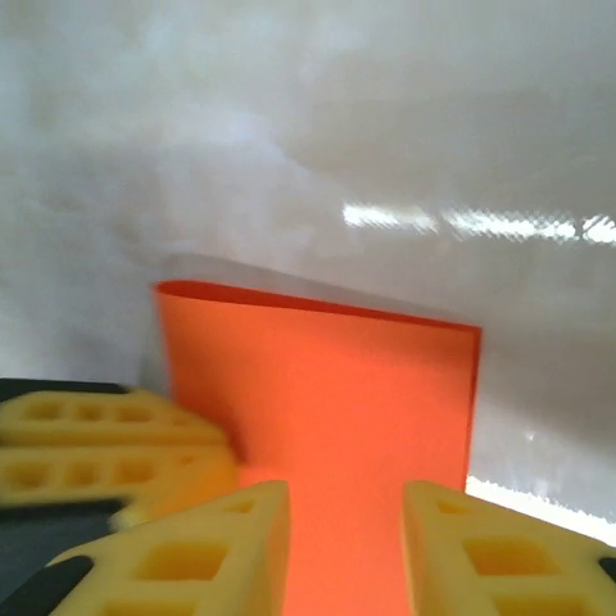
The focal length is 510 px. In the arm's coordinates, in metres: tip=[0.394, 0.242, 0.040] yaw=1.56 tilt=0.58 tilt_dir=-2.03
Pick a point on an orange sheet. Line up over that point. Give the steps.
Orange sheet: at (339, 401)
Where the gripper would land: (416, 436)
Gap right in the picture ≈ -0.020 m
Gap up in the picture ≈ 0.006 m
Picture right, in the arm's axes = (cos(yaw), sin(yaw)) = (cos(1.56), sin(1.56)) = (0.011, 1.000)
Picture up, in the arm's axes = (-sin(yaw), cos(yaw)) = (-1.000, 0.011)
Move = gap right * picture right + gap up * picture up = -0.020 * (0.011, 1.000) + 0.006 * (-1.000, 0.011) = (-0.006, -0.020) m
New position = tip + move = (0.394, 0.242) + (-0.006, -0.020) = (0.388, 0.222) m
Distance to move = sqrt((-0.006)^2 + (-0.020)^2) = 0.021 m
Lined up before moving (within 0.02 m)? 0.021 >= 0.02, so no
